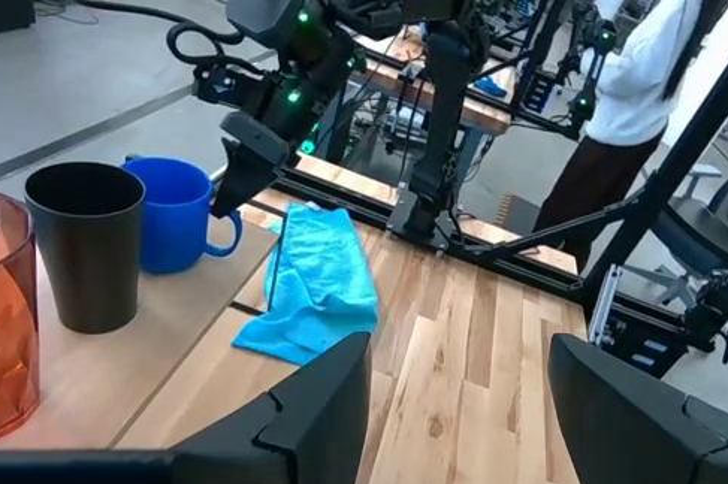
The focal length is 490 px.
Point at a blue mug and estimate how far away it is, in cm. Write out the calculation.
Position in the image: (177, 184)
Edge pixels: (176, 160), (194, 263)
Apparent size = sqrt((194 - 176)^2 + (263 - 160)^2) = 105 px
Actual size: about 10.8 cm
Depth = focal length * actual size / apparent size = 490 * 10.8 / 105 = 50.4 cm
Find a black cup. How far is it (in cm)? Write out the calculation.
Position in the image: (84, 194)
Edge pixels: (85, 163), (85, 332)
Apparent size = 332 - 163 = 169 px
Actual size: about 14.1 cm
Depth = focal length * actual size / apparent size = 490 * 14.1 / 169 = 40.9 cm
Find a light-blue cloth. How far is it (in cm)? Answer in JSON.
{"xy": [323, 308], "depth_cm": 69.3}
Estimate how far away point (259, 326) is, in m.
0.660
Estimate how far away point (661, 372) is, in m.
1.019
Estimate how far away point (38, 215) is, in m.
0.330
